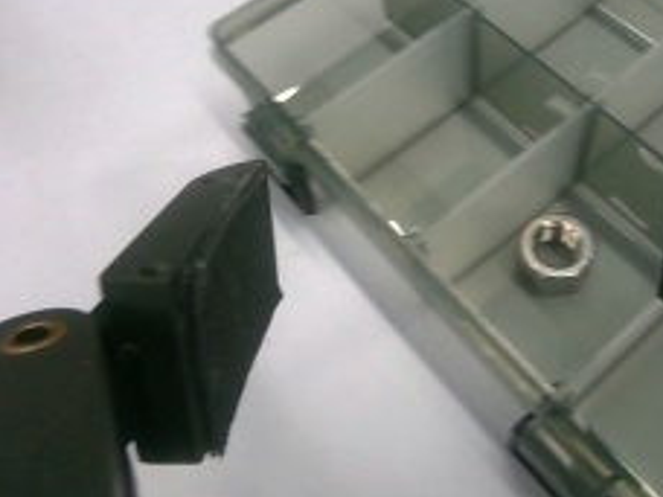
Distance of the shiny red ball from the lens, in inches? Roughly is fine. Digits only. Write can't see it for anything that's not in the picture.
can't see it
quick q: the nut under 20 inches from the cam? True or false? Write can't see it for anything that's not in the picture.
True.
